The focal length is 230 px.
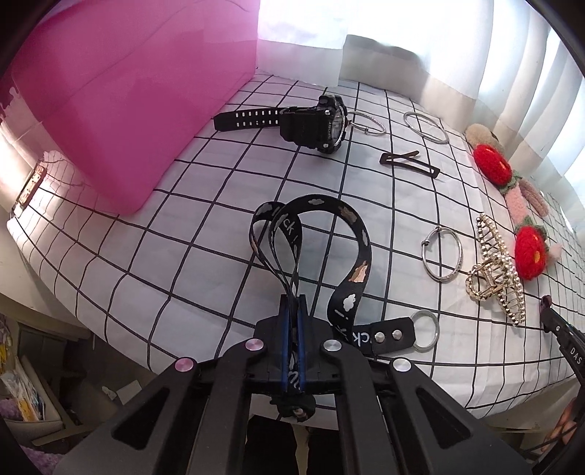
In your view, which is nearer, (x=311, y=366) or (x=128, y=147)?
(x=311, y=366)

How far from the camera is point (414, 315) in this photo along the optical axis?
5.24 inches

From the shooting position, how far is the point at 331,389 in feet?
0.199

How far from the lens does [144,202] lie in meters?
0.163

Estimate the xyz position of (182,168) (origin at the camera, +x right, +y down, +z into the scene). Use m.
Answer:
(-0.103, -0.071, 0.185)

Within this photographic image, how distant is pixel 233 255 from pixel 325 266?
0.063 metres

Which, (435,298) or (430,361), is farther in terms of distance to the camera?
(435,298)

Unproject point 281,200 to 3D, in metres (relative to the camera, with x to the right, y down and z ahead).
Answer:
(-0.009, -0.034, 0.170)

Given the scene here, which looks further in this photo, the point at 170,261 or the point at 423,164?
the point at 423,164

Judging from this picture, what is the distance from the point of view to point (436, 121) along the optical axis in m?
0.257

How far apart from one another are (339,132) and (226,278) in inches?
6.06

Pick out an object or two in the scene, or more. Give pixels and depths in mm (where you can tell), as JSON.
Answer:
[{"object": "metal ring", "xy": [424, 330]}, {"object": "checked cloth", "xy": [205, 226], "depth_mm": 157}, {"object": "black watch", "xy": [314, 122], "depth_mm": 159}, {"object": "black printed lanyard", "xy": [363, 248], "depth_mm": 117}, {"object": "pink box", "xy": [121, 102]}, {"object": "brown hair clip", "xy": [410, 164], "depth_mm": 201}]

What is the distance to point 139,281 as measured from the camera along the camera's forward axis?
0.135 metres

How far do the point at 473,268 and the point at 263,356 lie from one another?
0.176 metres

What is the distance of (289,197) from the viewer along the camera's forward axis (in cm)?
17.2

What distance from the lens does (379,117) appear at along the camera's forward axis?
0.240 metres

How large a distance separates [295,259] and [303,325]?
0.056m

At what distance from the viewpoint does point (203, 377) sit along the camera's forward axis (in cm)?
6.2
